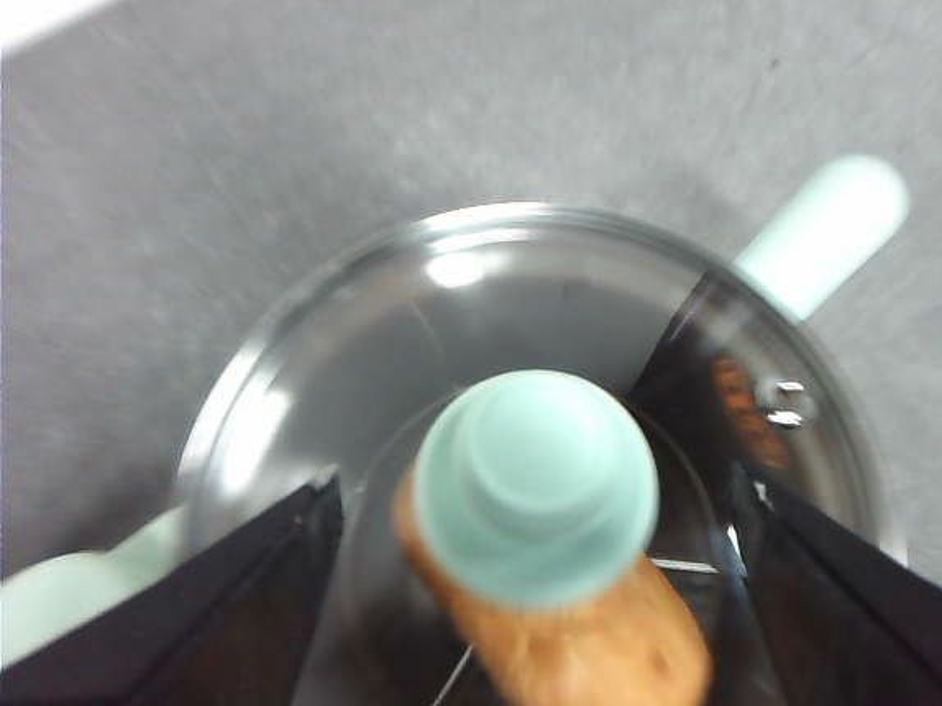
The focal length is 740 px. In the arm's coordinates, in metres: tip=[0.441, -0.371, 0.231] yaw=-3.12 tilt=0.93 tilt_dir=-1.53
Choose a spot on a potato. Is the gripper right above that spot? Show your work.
Potato: at (568, 642)
Going straight down, the gripper lands at: (544, 504)
Offset right in the image ≈ 0.004 m
Offset up in the image ≈ -0.013 m
Image right, in the arm's axes = (cos(yaw), sin(yaw)) = (cos(-3.12), sin(-3.12)) = (-1.000, -0.022)
Image up, in the arm's axes = (-sin(yaw), cos(yaw)) = (0.022, -1.000)
Move = offset right × image right + offset up × image up = 0.004 × (-1.000, -0.022) + (-0.013) × (0.022, -1.000) = (-0.004, 0.013) m
Goal = tip + move = (0.441, -0.371) + (-0.004, 0.013) = (0.437, -0.358) m
Length of the move = √((-0.004)² + 0.013²) = 0.014 m
Lined up (within 0.02 m)? 0.014 < 0.02, so yes
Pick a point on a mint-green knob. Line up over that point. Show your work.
Mint-green knob: at (537, 486)
Going straight down, the gripper lands at: (544, 504)
Offset right in the image ≈ -0.001 m
Offset up in the image ≈ 0.003 m
Image right, in the arm's axes = (cos(yaw), sin(yaw)) = (cos(-3.12), sin(-3.12)) = (-1.000, -0.022)
Image up, in the arm's axes = (-sin(yaw), cos(yaw)) = (0.022, -1.000)
Move = offset right × image right + offset up × image up = -0.001 × (-1.000, -0.022) + 0.003 × (0.022, -1.000) = (0.001, -0.003) m
Goal = tip + move = (0.441, -0.371) + (0.001, -0.003) = (0.442, -0.374) m
Length of the move = √(0.001² + (-0.003)²) = 0.003 m
Lined up to begin with (within 0.02 m)? 0.003 < 0.02, so yes
